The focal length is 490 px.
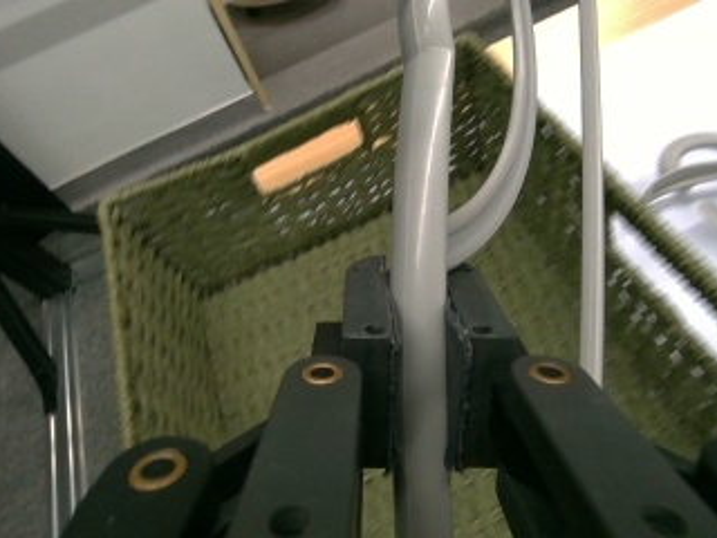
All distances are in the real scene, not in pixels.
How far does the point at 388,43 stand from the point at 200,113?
2.041 feet

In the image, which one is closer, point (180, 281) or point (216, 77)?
point (180, 281)

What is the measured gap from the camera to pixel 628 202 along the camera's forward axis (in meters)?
0.221

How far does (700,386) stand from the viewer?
0.773ft

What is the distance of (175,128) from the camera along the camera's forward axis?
4.629ft

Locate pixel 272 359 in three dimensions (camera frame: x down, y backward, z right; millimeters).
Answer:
(65, -347, -61)

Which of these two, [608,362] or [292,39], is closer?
[608,362]

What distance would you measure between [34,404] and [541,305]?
126.5cm

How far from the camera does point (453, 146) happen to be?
1.214ft

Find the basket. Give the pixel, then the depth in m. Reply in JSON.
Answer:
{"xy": [173, 326], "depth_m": 0.315}

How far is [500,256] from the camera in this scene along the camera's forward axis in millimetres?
348

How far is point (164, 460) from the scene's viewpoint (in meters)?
0.060

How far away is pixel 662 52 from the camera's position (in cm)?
42.4

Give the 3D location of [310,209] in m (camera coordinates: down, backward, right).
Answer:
(-0.045, -0.367, -0.036)

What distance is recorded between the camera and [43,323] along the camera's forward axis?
1.287 m

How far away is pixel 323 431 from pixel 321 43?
5.707 ft

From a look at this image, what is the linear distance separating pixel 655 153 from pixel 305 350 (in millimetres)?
304

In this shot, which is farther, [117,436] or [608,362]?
[117,436]
